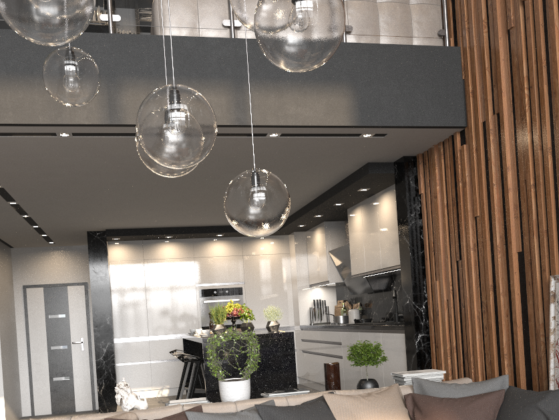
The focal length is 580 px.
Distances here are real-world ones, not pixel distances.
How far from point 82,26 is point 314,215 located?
6.06m

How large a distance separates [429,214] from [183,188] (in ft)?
7.83

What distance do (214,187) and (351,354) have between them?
2582mm

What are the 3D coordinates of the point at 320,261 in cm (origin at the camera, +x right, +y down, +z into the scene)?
(57, 71, 822)

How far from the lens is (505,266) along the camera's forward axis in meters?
4.13

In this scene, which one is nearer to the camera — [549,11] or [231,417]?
[231,417]

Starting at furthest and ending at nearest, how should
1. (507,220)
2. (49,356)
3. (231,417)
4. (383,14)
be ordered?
(49,356)
(383,14)
(507,220)
(231,417)

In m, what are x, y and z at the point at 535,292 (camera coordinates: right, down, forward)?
(1.65, 0.53, 3.79)

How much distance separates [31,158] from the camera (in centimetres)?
458

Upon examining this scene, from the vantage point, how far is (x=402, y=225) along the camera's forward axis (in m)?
5.36

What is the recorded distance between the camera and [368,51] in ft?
14.9

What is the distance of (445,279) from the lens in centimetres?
488

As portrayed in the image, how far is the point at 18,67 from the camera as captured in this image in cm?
390

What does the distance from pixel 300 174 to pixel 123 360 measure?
4.20 metres

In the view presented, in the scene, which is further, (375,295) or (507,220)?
(375,295)

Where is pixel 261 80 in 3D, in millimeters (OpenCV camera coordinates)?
(-129, -880, 4300)

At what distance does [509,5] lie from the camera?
419 cm

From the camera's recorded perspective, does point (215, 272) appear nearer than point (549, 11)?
No

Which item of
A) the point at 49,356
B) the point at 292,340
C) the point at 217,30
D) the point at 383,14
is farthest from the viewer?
the point at 49,356

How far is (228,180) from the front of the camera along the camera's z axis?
227 inches

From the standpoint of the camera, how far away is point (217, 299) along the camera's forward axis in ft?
28.3

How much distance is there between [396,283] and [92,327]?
5.03 m

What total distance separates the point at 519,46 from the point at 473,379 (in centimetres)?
235
